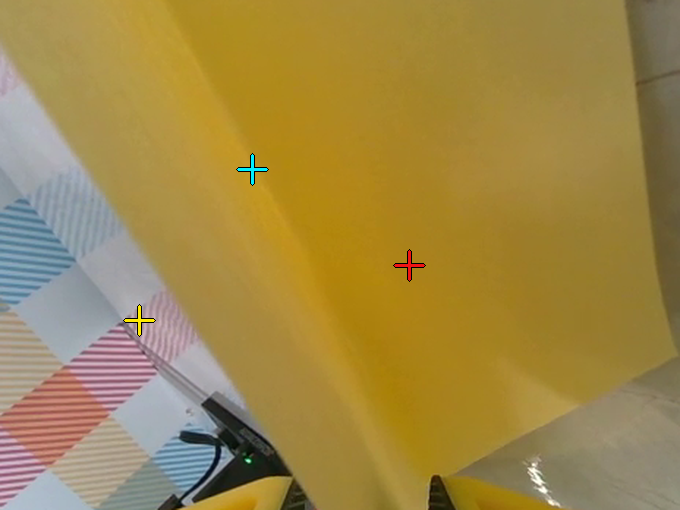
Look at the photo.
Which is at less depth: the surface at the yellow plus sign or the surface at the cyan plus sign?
surface at the cyan plus sign
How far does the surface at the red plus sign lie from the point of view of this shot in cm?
10
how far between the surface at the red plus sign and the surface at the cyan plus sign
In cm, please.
3
